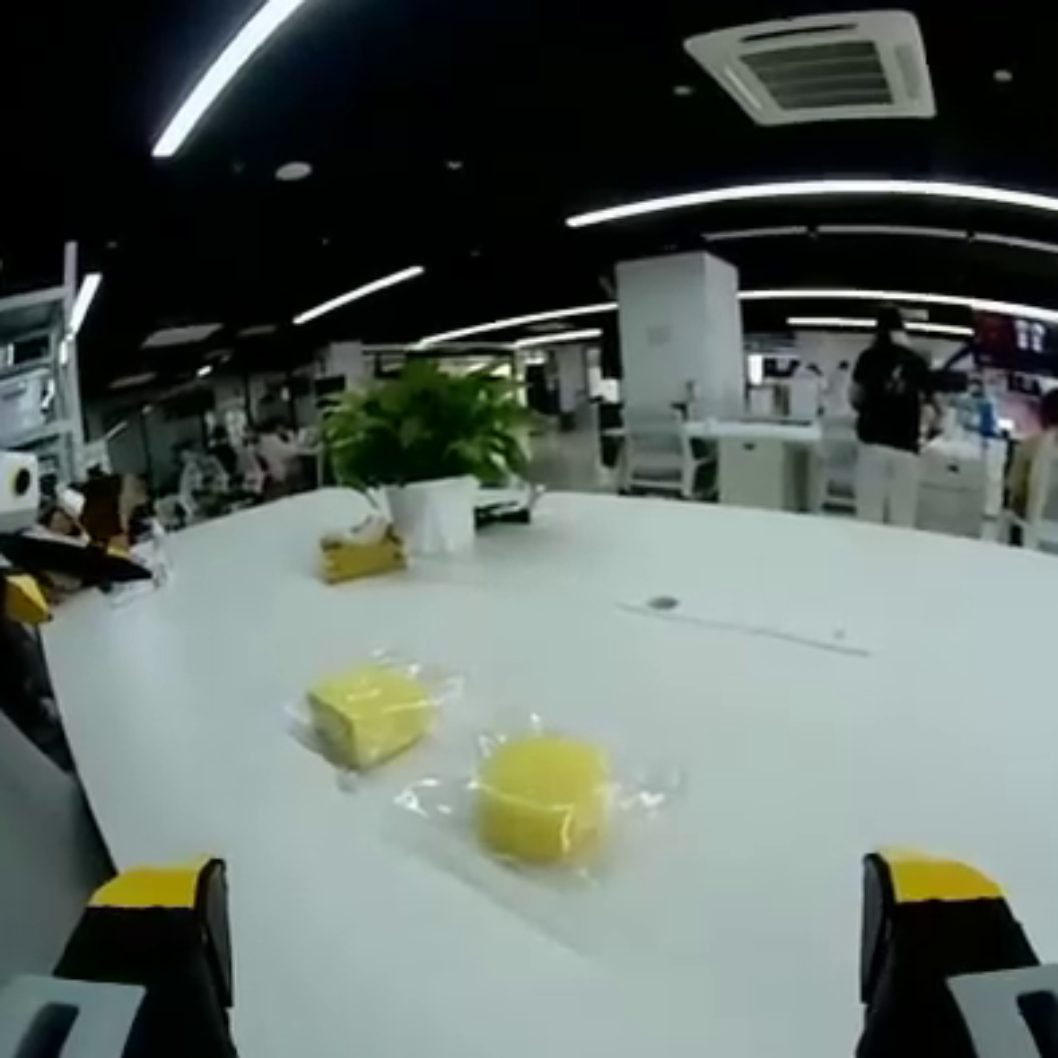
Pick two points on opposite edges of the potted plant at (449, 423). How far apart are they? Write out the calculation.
True size ~ 26.2 cm
Endpoints: (382, 494), (494, 377)
Apparent size = sqrt((494 - 382)**2 + (494 - 377)**2) = 162 px
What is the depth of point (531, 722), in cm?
44.7
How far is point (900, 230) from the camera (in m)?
3.384
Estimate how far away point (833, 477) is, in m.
2.839
